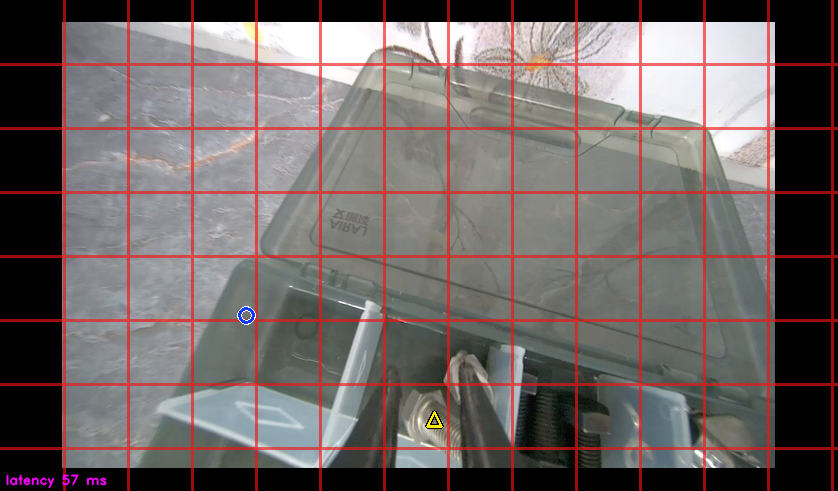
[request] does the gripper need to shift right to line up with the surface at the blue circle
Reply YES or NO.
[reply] NO
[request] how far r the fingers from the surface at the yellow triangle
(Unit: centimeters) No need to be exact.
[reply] 5
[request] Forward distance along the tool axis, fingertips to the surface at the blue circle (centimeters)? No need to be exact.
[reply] 5
